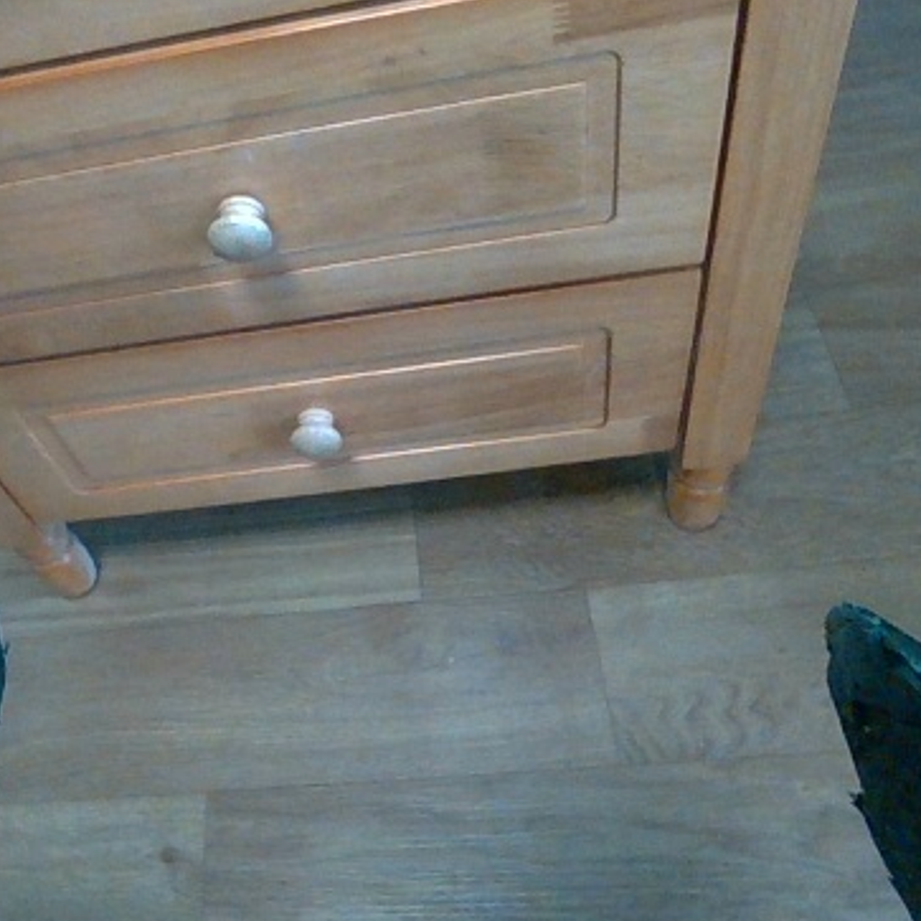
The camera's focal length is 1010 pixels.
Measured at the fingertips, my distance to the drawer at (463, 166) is 29.9 centimeters.
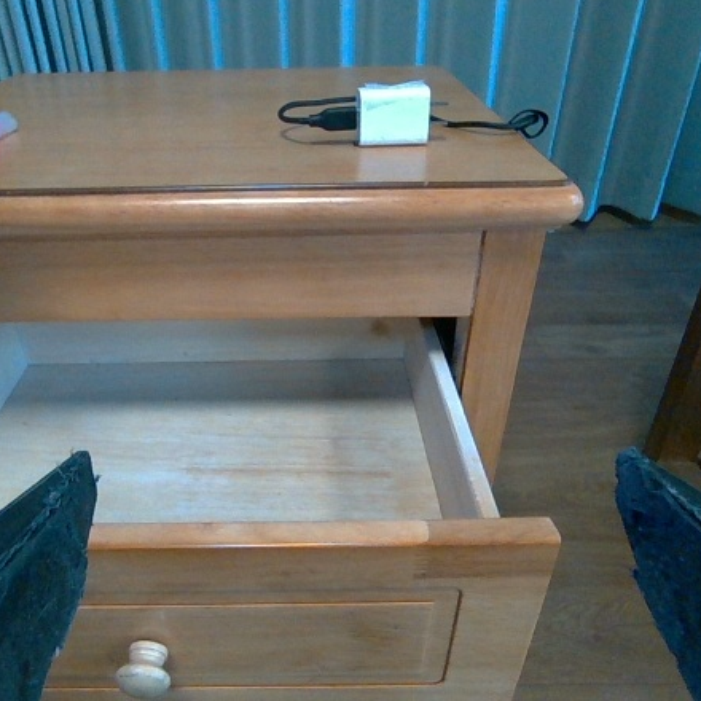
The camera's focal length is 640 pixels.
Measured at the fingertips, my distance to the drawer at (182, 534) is 19.1 centimeters.
